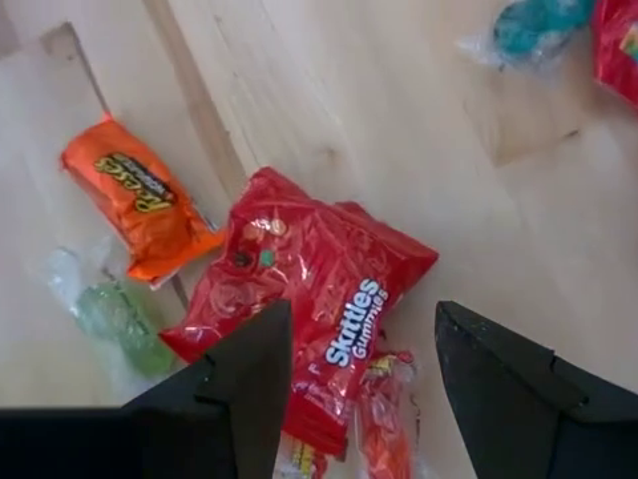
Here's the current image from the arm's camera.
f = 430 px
From the wrist camera, does the small orange packet at 129,184 show up left or right of the gripper?

Left

is the red candy packet at 313,254 on the gripper's right side

Nope

Tell me whether the hand should shift up or down, as the wrist camera sees it, to point at the small orange packet at 129,184.

Up

